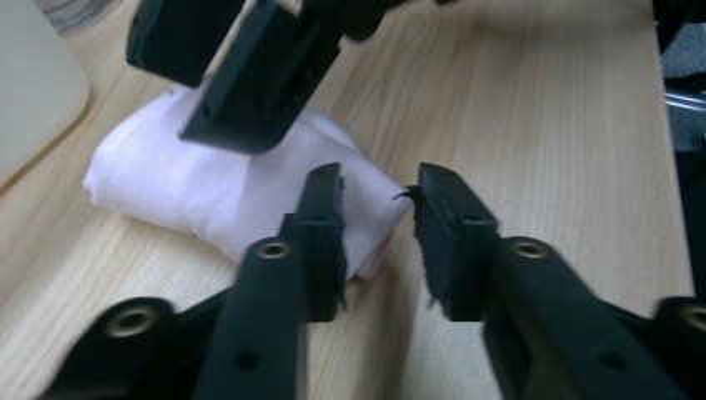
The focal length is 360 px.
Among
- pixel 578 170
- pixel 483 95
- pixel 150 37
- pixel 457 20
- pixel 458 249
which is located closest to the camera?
pixel 458 249

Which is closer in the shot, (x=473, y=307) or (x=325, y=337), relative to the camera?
(x=473, y=307)

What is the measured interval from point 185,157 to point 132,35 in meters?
0.038

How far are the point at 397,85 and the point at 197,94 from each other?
3.37 inches

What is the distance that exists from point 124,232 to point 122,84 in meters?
0.080

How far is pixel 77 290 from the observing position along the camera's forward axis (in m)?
0.118

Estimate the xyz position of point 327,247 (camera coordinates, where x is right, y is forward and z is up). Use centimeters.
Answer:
(-0.5, 7.0, -0.9)

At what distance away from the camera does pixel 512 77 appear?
0.542 ft

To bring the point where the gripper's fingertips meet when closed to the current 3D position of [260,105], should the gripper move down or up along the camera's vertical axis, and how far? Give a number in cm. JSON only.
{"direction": "up", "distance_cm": 2.5}

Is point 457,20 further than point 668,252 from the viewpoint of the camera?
Yes

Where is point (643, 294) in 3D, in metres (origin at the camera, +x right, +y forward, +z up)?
(0.093, 0.115, -0.030)

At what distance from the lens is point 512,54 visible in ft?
0.567

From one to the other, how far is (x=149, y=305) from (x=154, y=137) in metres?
0.067

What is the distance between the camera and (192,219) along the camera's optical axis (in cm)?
10.7

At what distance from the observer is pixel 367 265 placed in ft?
0.347

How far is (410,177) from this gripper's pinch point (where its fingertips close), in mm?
31

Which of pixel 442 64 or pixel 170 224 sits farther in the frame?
pixel 442 64

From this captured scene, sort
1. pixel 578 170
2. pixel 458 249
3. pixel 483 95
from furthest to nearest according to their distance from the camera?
pixel 483 95 → pixel 578 170 → pixel 458 249

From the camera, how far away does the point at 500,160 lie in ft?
0.465

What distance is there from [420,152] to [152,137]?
9.4cm

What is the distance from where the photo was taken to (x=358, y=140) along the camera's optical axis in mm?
148

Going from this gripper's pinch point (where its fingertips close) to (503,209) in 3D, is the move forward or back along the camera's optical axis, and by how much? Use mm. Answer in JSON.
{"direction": "forward", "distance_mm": 19}

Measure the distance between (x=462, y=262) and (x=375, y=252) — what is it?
38mm

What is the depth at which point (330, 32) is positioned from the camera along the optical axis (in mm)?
84

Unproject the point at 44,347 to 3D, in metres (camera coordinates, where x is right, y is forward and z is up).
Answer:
(-0.095, 0.110, -0.045)

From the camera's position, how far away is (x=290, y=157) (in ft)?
0.346

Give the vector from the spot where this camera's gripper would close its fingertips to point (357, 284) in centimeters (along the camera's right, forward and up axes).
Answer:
(-0.9, 0.7, -2.5)
